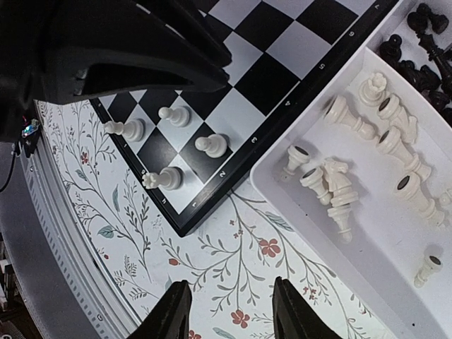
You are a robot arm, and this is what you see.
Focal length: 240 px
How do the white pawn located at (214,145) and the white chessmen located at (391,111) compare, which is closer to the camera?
the white chessmen
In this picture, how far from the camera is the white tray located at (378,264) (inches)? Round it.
5 inches
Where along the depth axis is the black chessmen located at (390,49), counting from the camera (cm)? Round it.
12 centimetres
